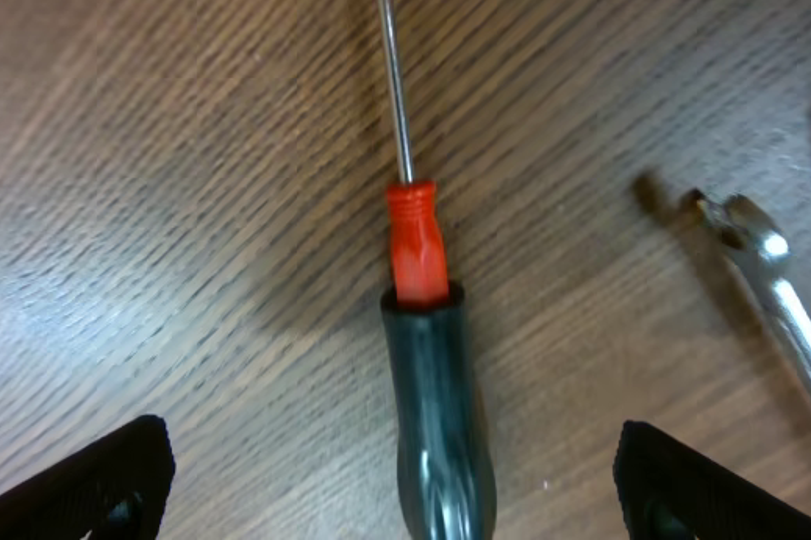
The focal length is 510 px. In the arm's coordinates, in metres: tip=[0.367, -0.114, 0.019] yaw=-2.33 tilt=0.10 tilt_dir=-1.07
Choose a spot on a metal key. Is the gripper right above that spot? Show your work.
Metal key: at (788, 337)
Spot straight below the gripper: (389, 391)
Error right in the image ≈ 0.089 m
Error up in the image ≈ 0.010 m
Image right, in the arm's axes = (cos(yaw), sin(yaw)) = (cos(-2.33), sin(-2.33)) = (-0.688, -0.725)
Image up, in the arm's axes = (-sin(yaw), cos(yaw)) = (0.725, -0.688)
Move = error right × image right + error up × image up = 0.089 × (-0.688, -0.725) + 0.010 × (0.725, -0.688) = (-0.054, -0.071) m
Target = tip + move = (0.367, -0.114) + (-0.054, -0.071) = (0.313, -0.185) m
Length of the move = √((-0.054)² + (-0.071)²) = 0.089 m
Lined up (within 0.02 m)? 0.089 ≥ 0.02, so no
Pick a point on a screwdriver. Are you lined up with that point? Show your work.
Screwdriver: at (428, 353)
Spot straight below the gripper: (389, 391)
Error right in the image ≈ 0.009 m
Error up in the image ≈ 0.011 m
Image right, in the arm's axes = (cos(yaw), sin(yaw)) = (cos(-2.33), sin(-2.33)) = (-0.688, -0.725)
Image up, in the arm's axes = (-sin(yaw), cos(yaw)) = (0.725, -0.688)
Move = error right × image right + error up × image up = 0.009 × (-0.688, -0.725) + 0.011 × (0.725, -0.688) = (0.002, -0.014) m
Target = tip + move = (0.367, -0.114) + (0.002, -0.014) = (0.369, -0.128) m
Length of the move = √(0.002² + (-0.014)²) = 0.014 m
Lined up (within 0.02 m)? 0.014 < 0.02, so yes
